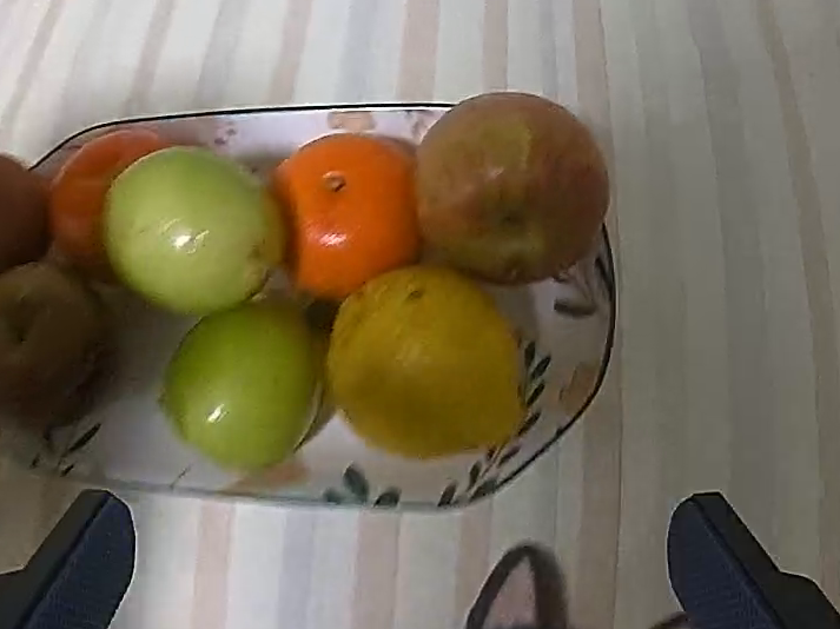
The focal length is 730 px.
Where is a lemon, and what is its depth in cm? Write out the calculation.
Position in the image: (425, 357)
Edges: (327, 365), (520, 357)
Size in the image = √((520 − 327)² + (365 − 357)²) = 193 px
Physical size ≈ 6.1 cm
Depth = focal length × physical size ÷ size in the image = 730 × 6.1 ÷ 193 = 23.1 cm
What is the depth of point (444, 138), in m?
0.237
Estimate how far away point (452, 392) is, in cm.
22.1
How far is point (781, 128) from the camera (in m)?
0.299
